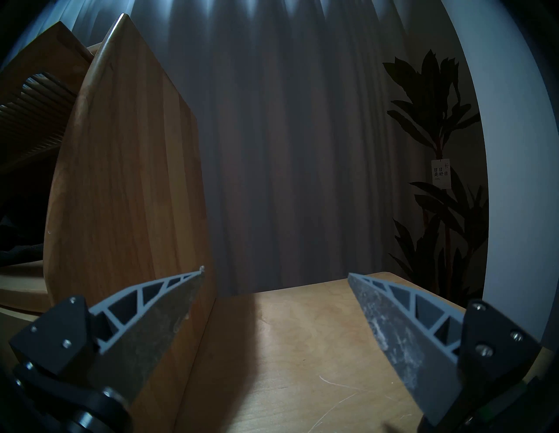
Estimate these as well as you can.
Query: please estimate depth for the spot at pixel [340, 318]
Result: Looks like 0.340 m.
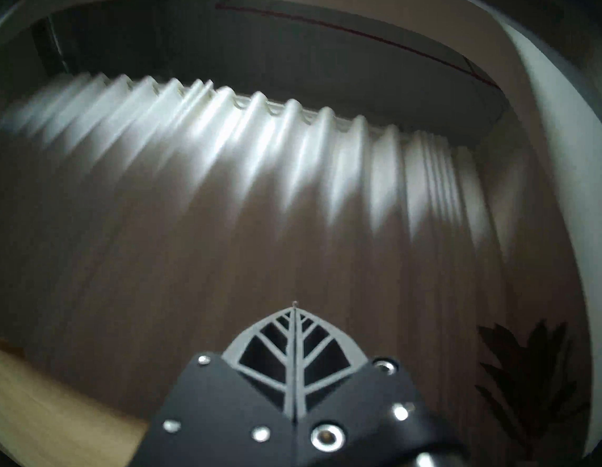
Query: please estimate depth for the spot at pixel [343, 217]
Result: Looks like 1.241 m.
